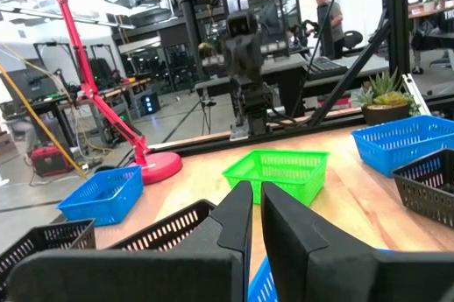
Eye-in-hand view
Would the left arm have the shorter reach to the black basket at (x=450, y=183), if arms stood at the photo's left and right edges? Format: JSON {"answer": "no"}
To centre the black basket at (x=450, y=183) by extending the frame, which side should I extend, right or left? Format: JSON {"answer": "right"}
